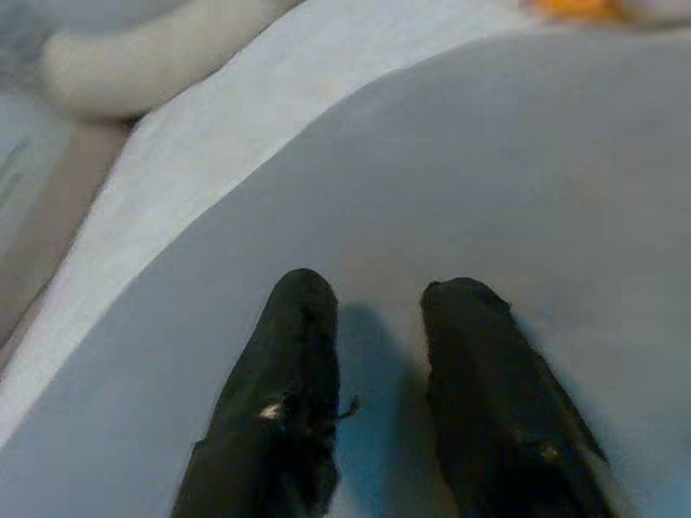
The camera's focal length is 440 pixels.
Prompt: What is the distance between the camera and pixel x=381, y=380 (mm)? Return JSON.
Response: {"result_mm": 97}

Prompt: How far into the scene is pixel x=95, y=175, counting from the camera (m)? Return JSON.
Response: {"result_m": 0.857}

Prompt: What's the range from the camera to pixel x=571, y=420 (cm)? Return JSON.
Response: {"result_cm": 6.1}

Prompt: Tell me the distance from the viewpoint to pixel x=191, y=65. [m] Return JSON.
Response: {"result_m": 0.889}

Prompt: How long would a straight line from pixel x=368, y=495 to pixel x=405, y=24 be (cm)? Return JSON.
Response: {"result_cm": 56.8}

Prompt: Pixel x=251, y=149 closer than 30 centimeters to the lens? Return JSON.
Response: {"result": false}

